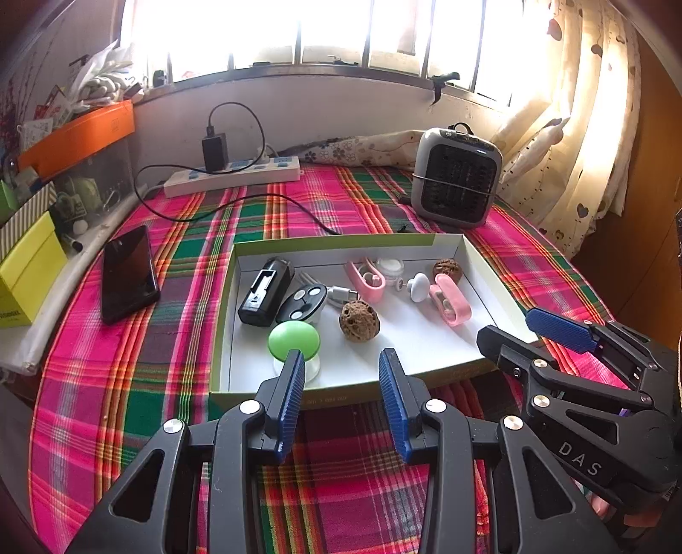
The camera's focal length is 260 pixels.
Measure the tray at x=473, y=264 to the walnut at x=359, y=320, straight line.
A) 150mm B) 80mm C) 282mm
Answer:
A) 150mm
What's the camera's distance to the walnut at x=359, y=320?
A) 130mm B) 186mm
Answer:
B) 186mm
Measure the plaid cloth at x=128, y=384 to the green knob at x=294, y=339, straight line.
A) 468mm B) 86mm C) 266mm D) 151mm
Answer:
D) 151mm
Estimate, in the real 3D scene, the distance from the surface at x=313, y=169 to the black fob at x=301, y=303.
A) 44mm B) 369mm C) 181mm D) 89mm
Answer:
B) 369mm
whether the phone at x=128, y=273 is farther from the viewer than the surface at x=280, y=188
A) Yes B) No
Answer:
B) No
